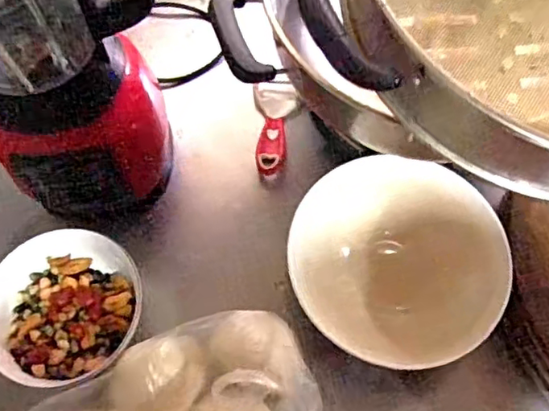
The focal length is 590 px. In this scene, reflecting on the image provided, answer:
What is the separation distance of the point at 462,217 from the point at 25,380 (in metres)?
0.457

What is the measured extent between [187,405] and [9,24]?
362 millimetres

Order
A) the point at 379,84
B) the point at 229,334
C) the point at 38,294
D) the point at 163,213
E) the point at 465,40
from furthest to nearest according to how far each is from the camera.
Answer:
the point at 163,213 → the point at 38,294 → the point at 229,334 → the point at 465,40 → the point at 379,84

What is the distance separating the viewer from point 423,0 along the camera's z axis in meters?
0.430

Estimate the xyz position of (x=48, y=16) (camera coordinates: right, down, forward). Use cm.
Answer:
(-16.7, -14.0, 43.1)

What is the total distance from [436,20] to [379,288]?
305 millimetres

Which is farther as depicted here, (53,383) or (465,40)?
(53,383)

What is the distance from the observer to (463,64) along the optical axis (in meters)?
0.420

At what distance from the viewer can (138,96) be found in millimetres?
596

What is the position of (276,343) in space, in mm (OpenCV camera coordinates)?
(2, 124, 540)

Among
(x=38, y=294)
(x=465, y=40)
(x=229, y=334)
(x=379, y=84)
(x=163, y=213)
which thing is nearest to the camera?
(x=379, y=84)

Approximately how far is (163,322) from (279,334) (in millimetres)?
241

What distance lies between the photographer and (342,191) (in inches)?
24.37

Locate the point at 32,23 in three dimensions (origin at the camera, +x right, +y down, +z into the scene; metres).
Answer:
(-0.178, -0.134, 0.427)

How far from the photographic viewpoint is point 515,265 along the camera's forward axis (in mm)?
590

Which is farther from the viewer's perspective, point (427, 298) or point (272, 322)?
point (427, 298)

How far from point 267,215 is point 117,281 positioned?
20.2 cm

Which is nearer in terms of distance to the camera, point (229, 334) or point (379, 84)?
point (379, 84)

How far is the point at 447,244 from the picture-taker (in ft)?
2.011

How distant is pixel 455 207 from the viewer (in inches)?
23.83

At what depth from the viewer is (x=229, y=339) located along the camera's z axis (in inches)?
21.64

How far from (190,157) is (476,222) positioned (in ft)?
1.150

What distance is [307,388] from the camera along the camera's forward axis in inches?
20.17
